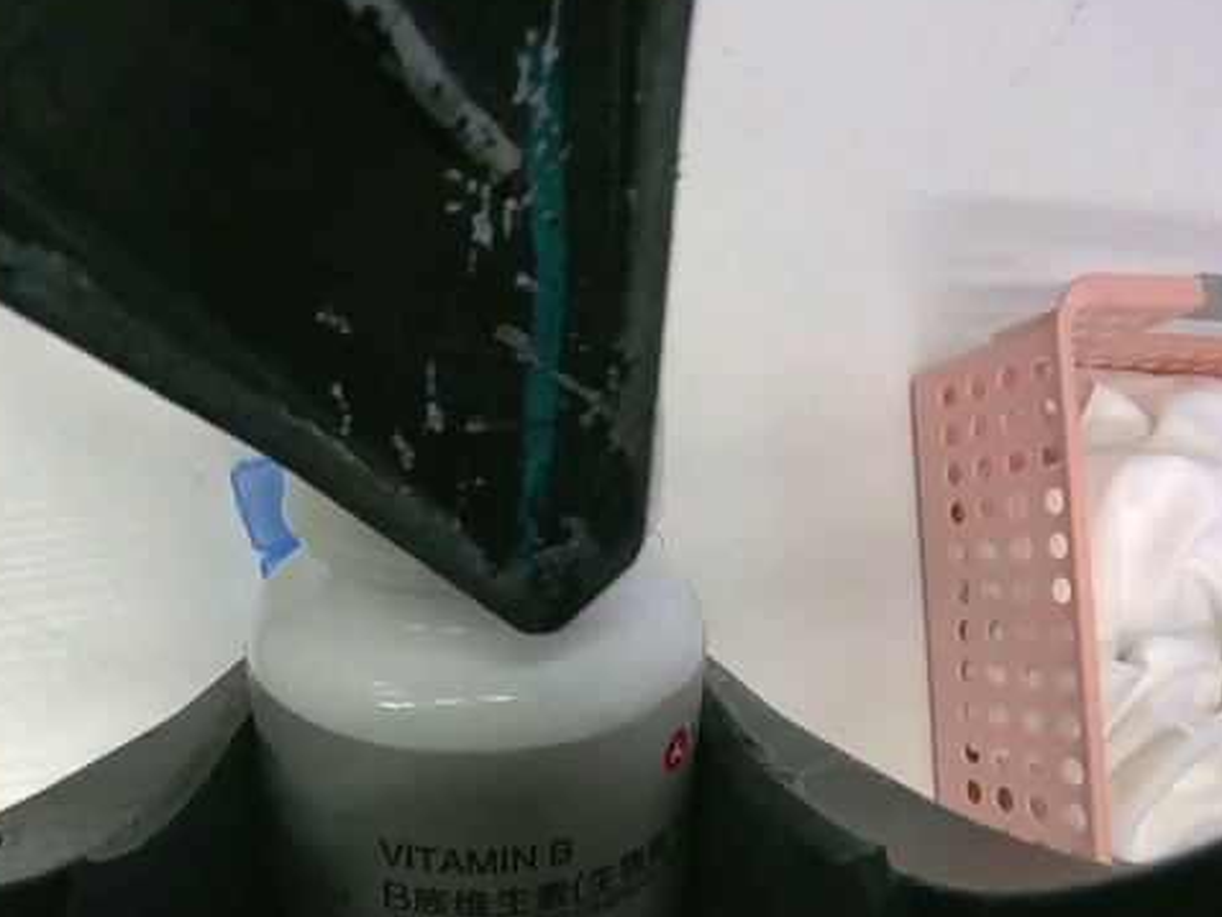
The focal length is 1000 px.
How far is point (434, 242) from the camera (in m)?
0.061
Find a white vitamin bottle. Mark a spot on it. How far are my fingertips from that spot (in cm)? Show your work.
Where the fingertips would meet: at (484, 654), depth ≈ 14.9 cm
White vitamin bottle: at (477, 779), depth ≈ 9.1 cm
Forward = object depth - fingertip depth = 9.1 - 14.9 = -5.8 cm
Right of the fingertips ≈ 0.0 cm
Down from the fingertips ≈ 0.5 cm
Straight-line distance = sqrt(forward^2 + right^2 + down^2) = sqrt((-5.8)^2 + 0.0^2 + 0.5^2) = 5.8 cm
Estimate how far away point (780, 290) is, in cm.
38.3
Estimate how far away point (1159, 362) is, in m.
0.397
